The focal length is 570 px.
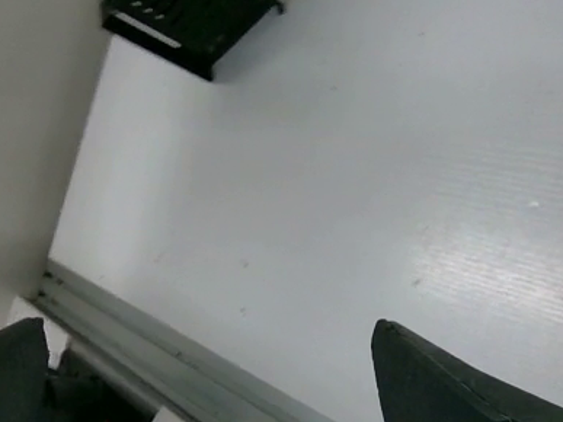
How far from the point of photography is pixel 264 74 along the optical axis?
1.770 feet

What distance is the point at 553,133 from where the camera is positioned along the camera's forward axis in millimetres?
345

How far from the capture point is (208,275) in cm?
52.5

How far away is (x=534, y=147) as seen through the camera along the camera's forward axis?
1.152 feet

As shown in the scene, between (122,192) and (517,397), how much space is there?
0.619 m

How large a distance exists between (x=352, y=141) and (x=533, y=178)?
0.140m

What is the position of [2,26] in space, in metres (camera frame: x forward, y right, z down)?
(0.741, -0.369, -0.243)

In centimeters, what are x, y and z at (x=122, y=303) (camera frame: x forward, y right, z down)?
(61.7, -17.7, 10.3)

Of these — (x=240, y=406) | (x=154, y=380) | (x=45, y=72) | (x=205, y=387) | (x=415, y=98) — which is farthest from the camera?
(x=45, y=72)

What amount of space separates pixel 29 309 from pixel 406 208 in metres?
0.582

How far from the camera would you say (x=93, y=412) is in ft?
1.827

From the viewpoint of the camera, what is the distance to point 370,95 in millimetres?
446

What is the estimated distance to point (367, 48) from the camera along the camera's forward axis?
45.9cm

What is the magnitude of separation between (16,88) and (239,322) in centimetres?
50.4

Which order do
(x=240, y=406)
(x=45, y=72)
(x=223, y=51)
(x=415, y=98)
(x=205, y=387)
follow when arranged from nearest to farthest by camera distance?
(x=415, y=98)
(x=240, y=406)
(x=205, y=387)
(x=223, y=51)
(x=45, y=72)

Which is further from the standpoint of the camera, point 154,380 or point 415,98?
point 154,380

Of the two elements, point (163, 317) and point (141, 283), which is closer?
point (163, 317)

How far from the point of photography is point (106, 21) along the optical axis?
505 millimetres

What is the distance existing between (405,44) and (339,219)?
13.5cm

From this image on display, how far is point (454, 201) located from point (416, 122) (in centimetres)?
6.7

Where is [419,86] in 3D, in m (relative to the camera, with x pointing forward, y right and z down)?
(0.418, 0.095, -0.086)

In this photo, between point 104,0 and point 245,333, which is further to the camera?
point 104,0

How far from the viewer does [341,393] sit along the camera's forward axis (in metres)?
0.396
